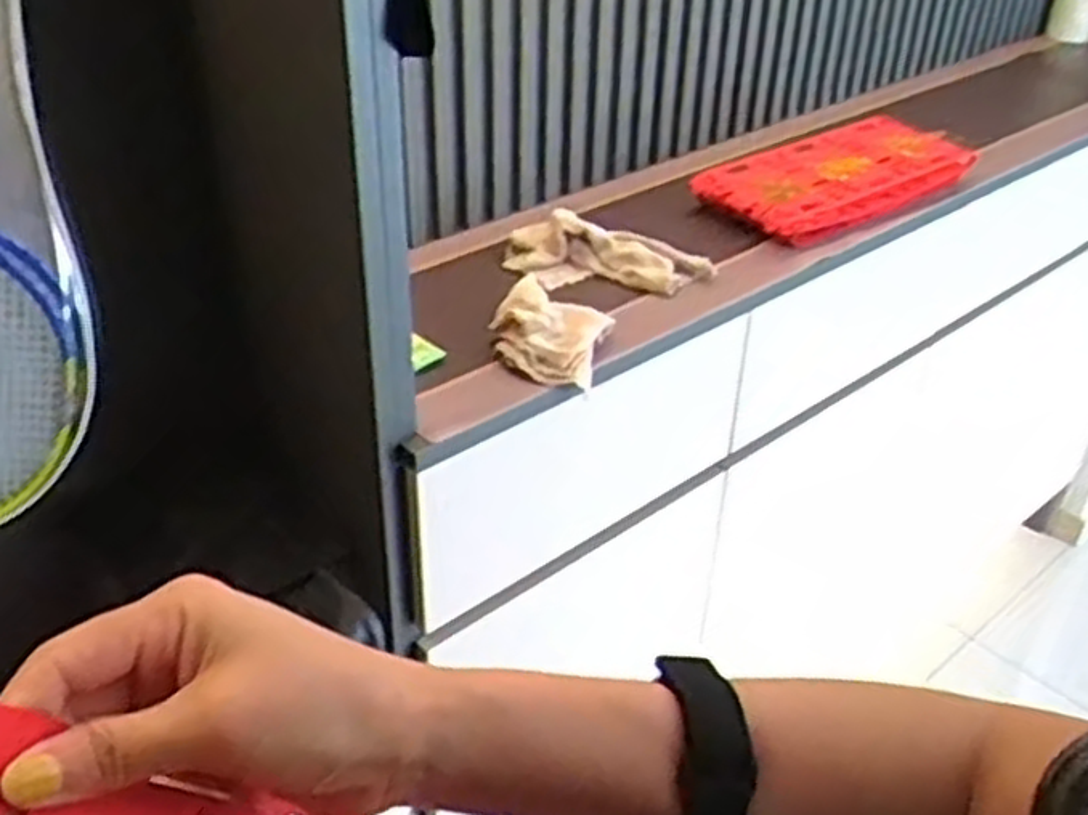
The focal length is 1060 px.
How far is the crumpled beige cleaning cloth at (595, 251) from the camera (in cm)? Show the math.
Edge pixels: (511, 232), (679, 290)
Actual span: about 17.3 cm
Apparent span = sqrt((679 - 511)^2 + (290 - 232)^2) = 178 px
Depth = focal length * actual span / apparent span = 1060 * 17.3 / 178 = 103.0 cm
